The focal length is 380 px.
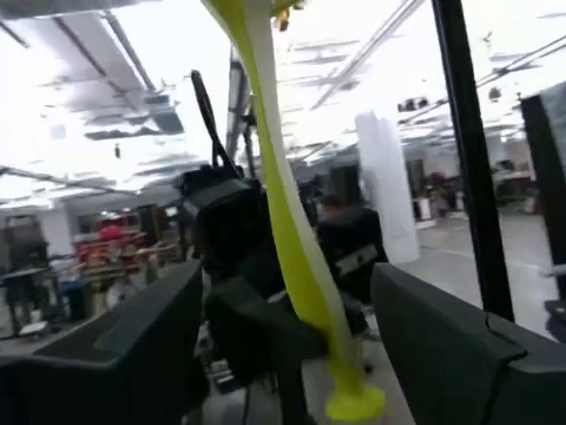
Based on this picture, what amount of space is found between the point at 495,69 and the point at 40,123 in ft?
17.74

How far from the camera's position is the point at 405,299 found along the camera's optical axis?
0.09 m

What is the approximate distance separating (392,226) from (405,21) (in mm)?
2460

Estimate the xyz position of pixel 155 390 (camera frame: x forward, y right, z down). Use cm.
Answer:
(6.6, -2.3, 3.2)

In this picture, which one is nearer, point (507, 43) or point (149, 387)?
point (149, 387)

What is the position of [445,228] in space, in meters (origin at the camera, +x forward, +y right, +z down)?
(5.635, 2.324, 0.232)

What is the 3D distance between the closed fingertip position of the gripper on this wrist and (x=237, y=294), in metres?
0.12

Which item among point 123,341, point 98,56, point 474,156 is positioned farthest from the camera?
point 98,56

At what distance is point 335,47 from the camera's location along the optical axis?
458.3 cm

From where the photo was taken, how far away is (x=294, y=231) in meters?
0.17

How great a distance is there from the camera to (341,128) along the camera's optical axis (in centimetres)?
531.4

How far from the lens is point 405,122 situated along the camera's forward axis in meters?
5.48

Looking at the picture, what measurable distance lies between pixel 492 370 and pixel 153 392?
0.188 ft

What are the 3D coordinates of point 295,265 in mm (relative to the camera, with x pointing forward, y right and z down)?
(171, 5, 23)

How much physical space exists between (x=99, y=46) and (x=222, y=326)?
4350 mm

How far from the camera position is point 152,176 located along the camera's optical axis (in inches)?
209.46

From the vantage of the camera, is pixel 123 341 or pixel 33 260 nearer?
pixel 123 341

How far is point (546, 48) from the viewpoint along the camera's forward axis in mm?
4031

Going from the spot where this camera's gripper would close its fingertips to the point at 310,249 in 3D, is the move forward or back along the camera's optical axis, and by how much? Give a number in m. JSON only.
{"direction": "forward", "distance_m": 0.059}

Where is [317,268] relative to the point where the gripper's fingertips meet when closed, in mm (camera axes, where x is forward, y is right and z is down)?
(62, 12, 5)

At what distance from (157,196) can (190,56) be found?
80.22 inches

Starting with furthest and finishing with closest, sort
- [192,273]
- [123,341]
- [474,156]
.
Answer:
1. [474,156]
2. [192,273]
3. [123,341]

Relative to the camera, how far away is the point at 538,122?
2.58 m

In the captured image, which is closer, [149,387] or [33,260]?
[149,387]

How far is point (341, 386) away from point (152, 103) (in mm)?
5361

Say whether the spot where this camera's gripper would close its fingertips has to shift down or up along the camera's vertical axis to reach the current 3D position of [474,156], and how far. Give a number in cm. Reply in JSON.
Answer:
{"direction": "up", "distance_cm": 11.2}

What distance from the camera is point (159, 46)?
12.814ft
